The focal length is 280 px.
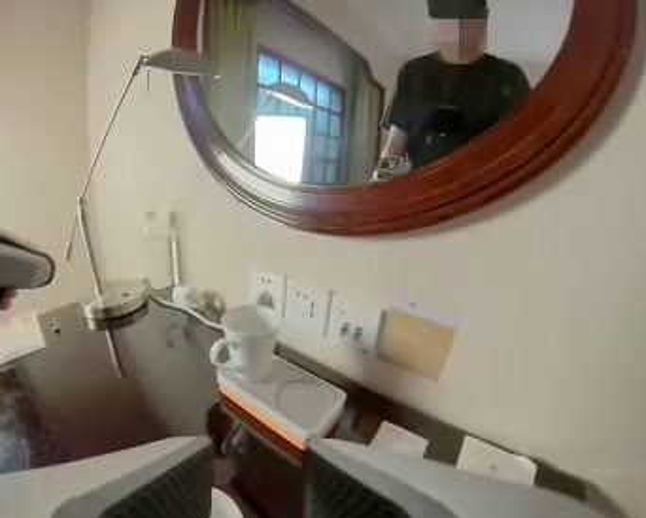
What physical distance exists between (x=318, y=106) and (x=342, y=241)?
0.686ft

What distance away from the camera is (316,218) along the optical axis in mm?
439

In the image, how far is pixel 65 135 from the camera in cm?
83.5

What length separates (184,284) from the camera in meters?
0.735

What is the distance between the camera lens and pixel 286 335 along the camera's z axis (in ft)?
1.824

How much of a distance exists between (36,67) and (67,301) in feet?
3.332

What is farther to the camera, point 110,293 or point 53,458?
point 110,293

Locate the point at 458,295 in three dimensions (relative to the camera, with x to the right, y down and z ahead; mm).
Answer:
(183, 46, 377)

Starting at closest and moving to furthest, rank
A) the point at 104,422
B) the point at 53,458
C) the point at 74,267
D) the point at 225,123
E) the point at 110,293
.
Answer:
the point at 53,458, the point at 104,422, the point at 225,123, the point at 110,293, the point at 74,267

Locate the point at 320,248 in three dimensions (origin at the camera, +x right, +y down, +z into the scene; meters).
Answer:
(-0.004, -0.017, 0.477)

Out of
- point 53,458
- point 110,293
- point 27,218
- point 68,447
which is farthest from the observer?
point 27,218

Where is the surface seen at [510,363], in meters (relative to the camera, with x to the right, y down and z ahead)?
(0.260, 0.132, 0.349)

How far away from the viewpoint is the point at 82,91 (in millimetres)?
850

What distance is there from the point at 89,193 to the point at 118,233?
1.001 ft

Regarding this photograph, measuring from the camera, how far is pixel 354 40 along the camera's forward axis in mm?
366

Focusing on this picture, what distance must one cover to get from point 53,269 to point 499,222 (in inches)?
18.06

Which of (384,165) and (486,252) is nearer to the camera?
(486,252)

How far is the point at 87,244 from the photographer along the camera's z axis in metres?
0.557

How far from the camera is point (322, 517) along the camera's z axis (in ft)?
0.252

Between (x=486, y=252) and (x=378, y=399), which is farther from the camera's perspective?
(x=378, y=399)

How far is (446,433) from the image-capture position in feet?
1.231

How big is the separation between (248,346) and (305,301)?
173 mm

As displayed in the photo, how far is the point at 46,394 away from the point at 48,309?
0.916 metres
